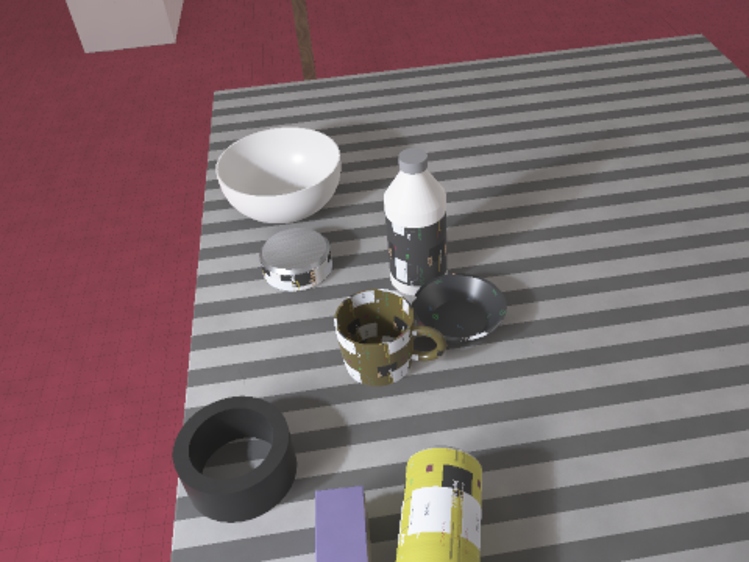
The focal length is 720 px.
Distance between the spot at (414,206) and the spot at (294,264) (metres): 0.171 m
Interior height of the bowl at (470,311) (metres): 0.022 m
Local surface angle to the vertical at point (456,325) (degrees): 90 degrees
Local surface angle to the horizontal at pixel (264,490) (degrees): 90 degrees
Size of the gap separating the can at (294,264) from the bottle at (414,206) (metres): 0.072 m
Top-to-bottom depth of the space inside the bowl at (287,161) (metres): 0.072 m
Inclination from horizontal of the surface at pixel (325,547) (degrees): 1 degree
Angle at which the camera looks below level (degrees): 43 degrees
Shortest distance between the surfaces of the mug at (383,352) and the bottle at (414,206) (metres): 0.064 m
